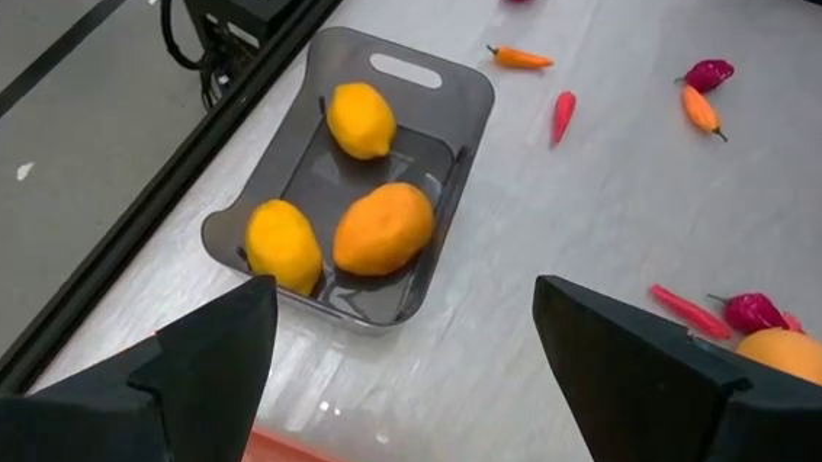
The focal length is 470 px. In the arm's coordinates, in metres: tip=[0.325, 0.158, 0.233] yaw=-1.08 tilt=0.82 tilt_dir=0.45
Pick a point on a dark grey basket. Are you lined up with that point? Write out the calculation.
Dark grey basket: pixel (362, 175)
Going straight down, the gripper lands at: (369, 409)
Error right in the picture ≈ -0.005 m
Error up in the picture ≈ 0.179 m
Picture right, in the arm's axes = (cos(yaw), sin(yaw)) = (cos(-1.08), sin(-1.08)) = (0.471, -0.882)
Picture up, in the arm's axes = (-sin(yaw), cos(yaw)) = (0.882, 0.471)
Move = error right × picture right + error up × picture up = -0.005 × (0.471, -0.882) + 0.179 × (0.882, 0.471) = (0.156, 0.089) m
New position = tip + move = (0.325, 0.158) + (0.156, 0.089) = (0.481, 0.247) m
Distance to move = √(0.156² + 0.089²) = 0.180 m
Lined up (within 0.02 m)? 0.180 ≥ 0.02, so no
